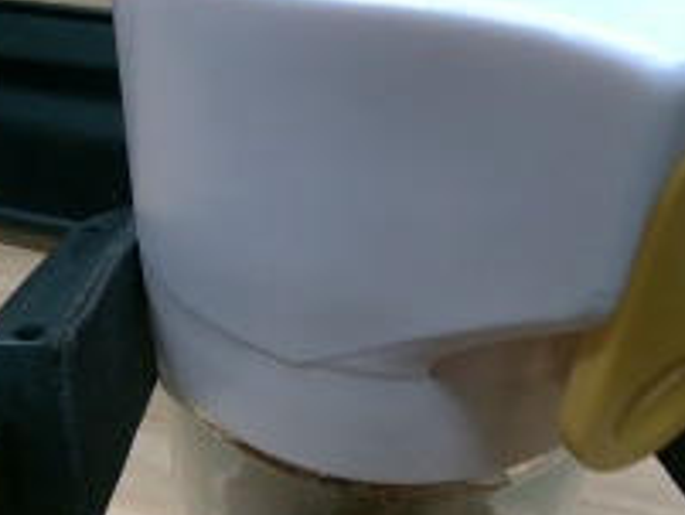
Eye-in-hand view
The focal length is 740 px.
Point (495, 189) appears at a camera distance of 48 mm.
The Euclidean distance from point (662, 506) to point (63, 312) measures 158 mm.
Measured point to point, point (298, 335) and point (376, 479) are 16 mm apart.
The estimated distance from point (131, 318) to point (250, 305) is 27 mm.
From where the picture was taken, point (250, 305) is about 60 mm away.
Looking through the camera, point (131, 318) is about 81 mm away.
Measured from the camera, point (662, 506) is 179 mm away.
